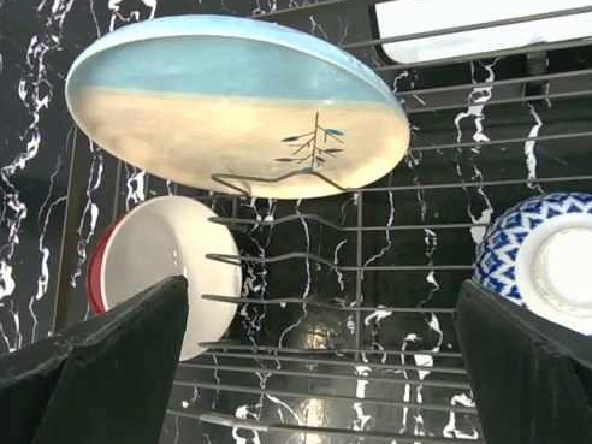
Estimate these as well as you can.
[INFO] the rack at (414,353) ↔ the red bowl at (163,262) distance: 20.0 cm
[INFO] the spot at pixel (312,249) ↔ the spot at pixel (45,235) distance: 29.8 cm
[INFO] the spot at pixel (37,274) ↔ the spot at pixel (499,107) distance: 47.0 cm
